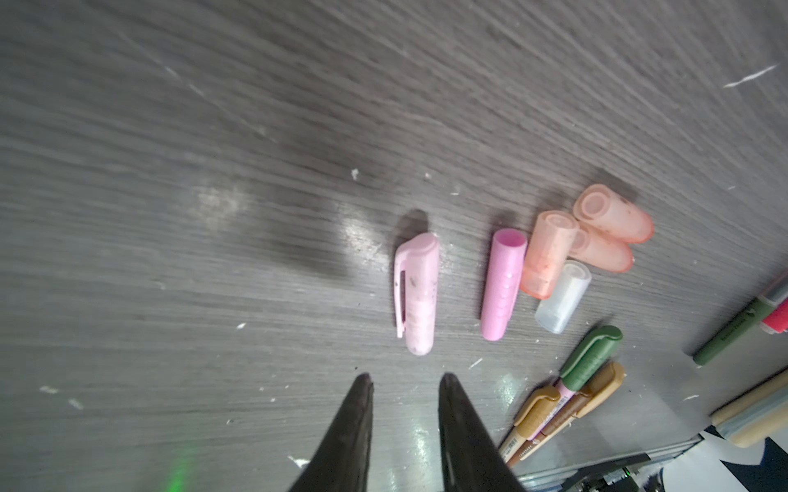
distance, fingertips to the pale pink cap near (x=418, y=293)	3 centimetres
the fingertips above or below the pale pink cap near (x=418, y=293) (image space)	below
